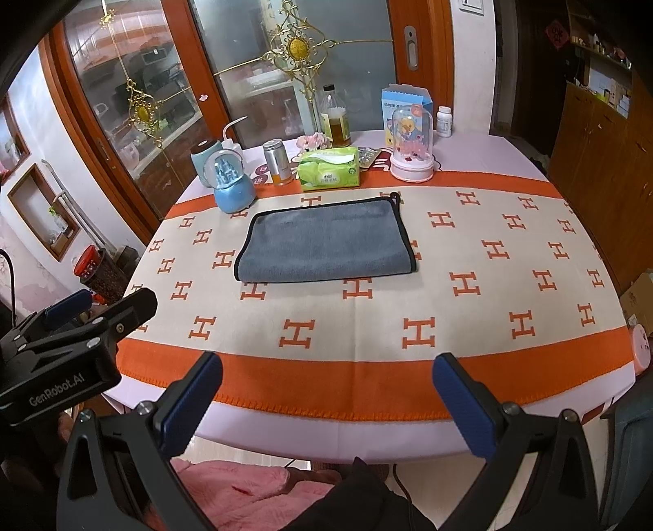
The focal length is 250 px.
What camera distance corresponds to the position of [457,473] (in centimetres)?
67.8

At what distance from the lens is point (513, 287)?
13.23 inches

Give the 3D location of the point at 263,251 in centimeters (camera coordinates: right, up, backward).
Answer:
(-11.9, 5.3, -44.6)

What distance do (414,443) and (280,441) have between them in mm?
170

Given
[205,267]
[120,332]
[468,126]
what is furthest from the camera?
[468,126]

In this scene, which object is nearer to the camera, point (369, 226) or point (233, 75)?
point (369, 226)

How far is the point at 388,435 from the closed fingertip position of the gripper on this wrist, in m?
0.215

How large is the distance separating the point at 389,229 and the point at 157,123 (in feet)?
3.510

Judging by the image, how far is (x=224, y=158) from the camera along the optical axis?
48.7 cm

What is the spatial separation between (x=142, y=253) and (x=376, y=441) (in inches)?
69.65

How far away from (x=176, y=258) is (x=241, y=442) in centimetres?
43.6

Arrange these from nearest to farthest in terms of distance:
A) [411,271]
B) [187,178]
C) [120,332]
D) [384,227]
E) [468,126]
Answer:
1. [120,332]
2. [411,271]
3. [384,227]
4. [468,126]
5. [187,178]

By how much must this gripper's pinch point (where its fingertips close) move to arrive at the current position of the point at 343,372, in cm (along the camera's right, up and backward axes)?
(2.0, -8.6, -18.8)

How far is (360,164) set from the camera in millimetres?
597

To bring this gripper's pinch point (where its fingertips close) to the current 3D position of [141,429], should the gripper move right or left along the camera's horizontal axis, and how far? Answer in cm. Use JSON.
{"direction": "left", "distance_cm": 6.7}

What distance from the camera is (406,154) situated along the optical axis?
50.0cm

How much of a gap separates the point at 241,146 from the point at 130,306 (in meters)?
0.949

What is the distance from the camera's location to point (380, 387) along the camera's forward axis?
297mm

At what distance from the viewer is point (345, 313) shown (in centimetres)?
36.9

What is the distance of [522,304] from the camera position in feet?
1.038

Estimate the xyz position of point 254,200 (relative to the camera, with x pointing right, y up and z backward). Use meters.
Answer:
(-0.182, 0.199, -0.584)

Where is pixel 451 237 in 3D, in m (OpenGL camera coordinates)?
(0.230, 0.080, -0.417)

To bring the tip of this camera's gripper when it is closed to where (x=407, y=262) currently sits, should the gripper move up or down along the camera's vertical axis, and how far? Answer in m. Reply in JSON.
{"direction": "up", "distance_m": 0.065}

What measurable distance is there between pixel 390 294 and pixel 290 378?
0.191m

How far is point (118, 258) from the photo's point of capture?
1252mm

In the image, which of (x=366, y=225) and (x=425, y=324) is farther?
(x=366, y=225)

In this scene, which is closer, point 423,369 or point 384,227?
point 423,369
